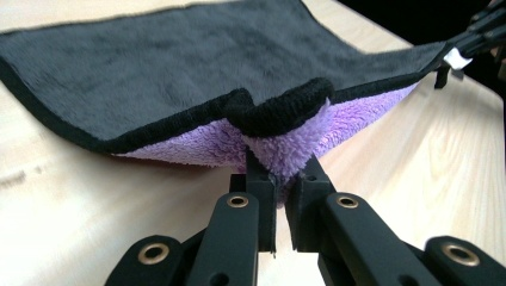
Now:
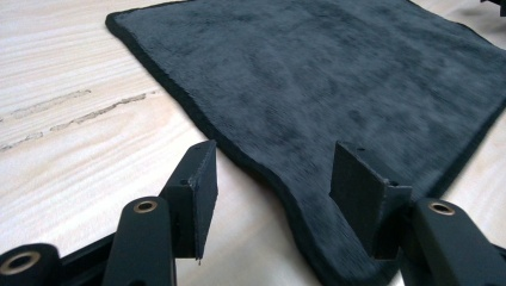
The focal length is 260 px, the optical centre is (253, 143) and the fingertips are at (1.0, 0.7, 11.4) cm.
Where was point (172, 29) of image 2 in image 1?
[70, 58]
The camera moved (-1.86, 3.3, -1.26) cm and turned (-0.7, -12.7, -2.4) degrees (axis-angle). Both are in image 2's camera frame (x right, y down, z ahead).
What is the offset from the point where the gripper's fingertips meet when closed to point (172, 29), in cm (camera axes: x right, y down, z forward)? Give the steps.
Same point in image 1: (70, 58)
Lens distortion: small
Without the rotation = (70, 58) rotated by (0.7, 12.7, 2.4) degrees = (148, 59)
Shift in y = 59 − 29 = 30 px
Pixels from centre = 59 − 143 = -84 px
Depth = (focal length × move down − pixels from centre × move ahead) ÷ shift = (260 × 3.3 − (-84) × (-1.26)) ÷ 30 = (858 − 105.84) ÷ 30 = 752.16 ÷ 30 = 25.1 cm
Right of the camera = (x − centre x) × depth ÷ focal length = (172 − 253) × 25.1 ÷ 260 = -7.8 cm
Down from the camera = (y − centre y) × depth ÷ focal length = (29 − 143) × 25.1 ÷ 260 = -11.0 cm
Offset = (right, down, depth) − fingertips = (-7.8, -11.0, 25.1) − (1.0, 0.7, 11.4) = (-8.8, -11.7, 13.7) cm
Would the fingertips close on that exact spot? no
